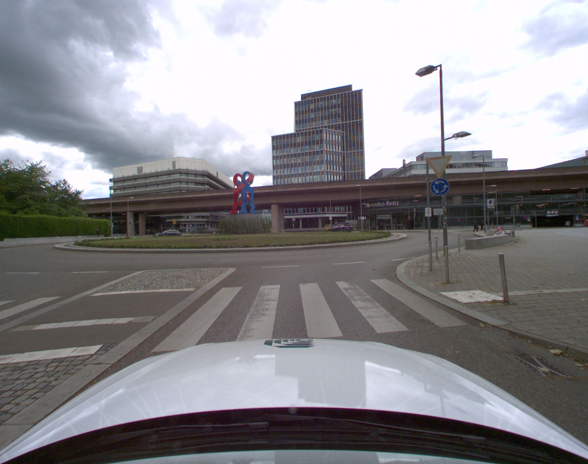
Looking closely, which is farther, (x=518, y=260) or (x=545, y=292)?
(x=518, y=260)

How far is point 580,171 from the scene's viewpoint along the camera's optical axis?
200 ft

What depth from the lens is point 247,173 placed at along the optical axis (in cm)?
3567

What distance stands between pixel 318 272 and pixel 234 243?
42.0ft

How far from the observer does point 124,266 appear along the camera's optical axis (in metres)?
12.6

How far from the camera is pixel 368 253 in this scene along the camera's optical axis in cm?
1612

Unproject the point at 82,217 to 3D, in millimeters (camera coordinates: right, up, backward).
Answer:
(-44440, 2942, -61440)

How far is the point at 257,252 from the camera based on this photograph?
17678mm

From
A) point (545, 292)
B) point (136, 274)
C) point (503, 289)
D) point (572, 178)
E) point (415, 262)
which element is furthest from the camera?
point (572, 178)

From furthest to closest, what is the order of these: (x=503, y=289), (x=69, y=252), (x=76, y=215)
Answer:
(x=76, y=215) > (x=69, y=252) > (x=503, y=289)

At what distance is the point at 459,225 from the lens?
211 ft

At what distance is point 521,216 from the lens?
206ft

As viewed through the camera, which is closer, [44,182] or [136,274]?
[136,274]

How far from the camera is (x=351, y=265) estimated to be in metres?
11.8

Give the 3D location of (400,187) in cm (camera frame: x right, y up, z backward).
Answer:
(2513, 1052, -7185)

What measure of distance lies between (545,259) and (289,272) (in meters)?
8.84

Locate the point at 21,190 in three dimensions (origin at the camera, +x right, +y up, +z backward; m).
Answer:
(-48.73, 7.29, -52.03)

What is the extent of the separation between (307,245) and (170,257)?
29.7 ft

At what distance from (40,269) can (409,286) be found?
47.9ft

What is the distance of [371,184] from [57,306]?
225ft

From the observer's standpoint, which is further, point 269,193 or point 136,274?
point 269,193

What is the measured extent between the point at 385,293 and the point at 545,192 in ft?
275

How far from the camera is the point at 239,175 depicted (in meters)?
37.2
